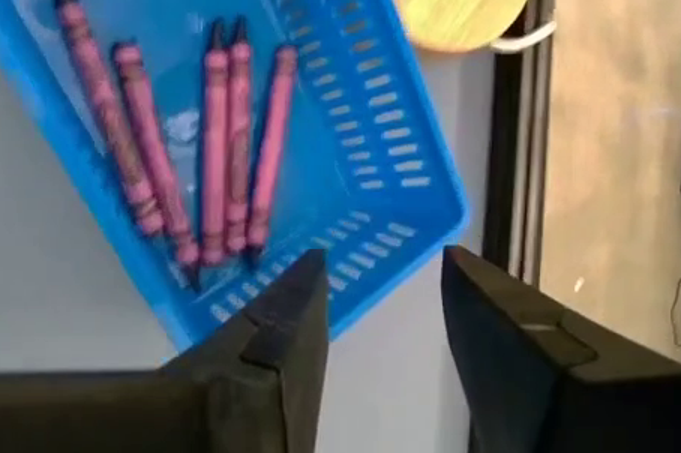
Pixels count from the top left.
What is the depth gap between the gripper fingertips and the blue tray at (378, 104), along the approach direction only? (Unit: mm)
The blue tray at (378, 104) is 91 mm ahead.
